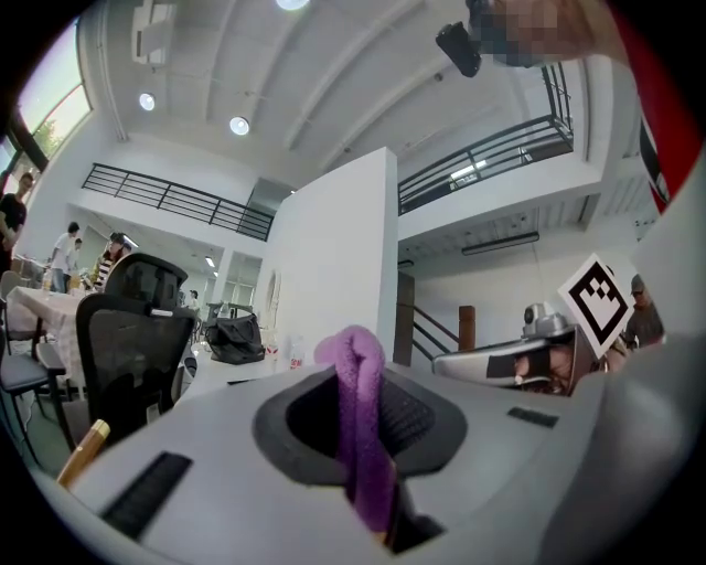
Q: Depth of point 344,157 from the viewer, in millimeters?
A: About 4190 millimeters.
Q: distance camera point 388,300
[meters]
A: About 0.604 meters.
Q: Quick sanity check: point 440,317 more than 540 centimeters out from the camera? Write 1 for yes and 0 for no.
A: 0
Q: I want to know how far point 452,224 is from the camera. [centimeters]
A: About 192.1 centimeters.
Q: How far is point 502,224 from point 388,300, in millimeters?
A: About 2711 millimeters.
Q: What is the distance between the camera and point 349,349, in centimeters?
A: About 9.4 centimeters.
